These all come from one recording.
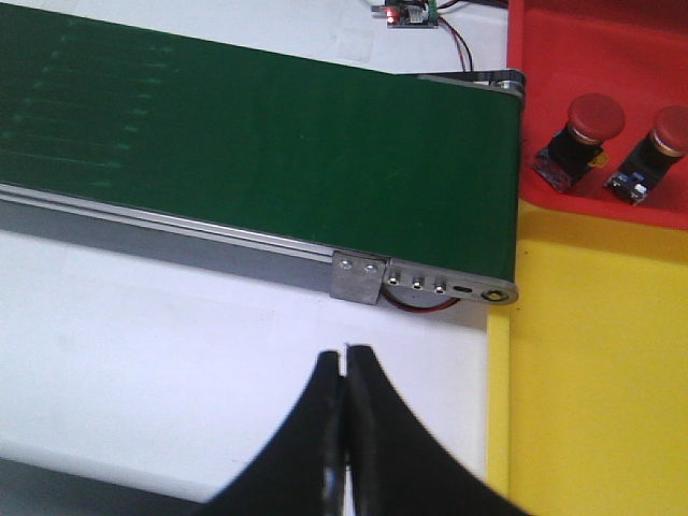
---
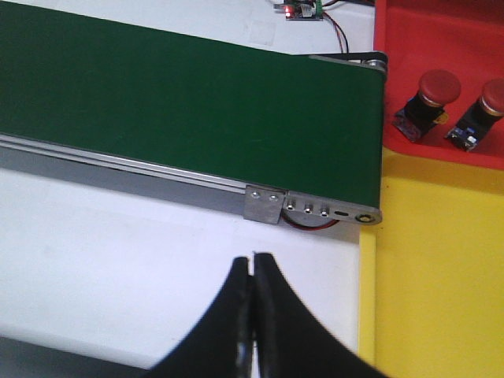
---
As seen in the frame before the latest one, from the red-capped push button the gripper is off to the left.
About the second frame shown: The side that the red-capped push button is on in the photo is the right.
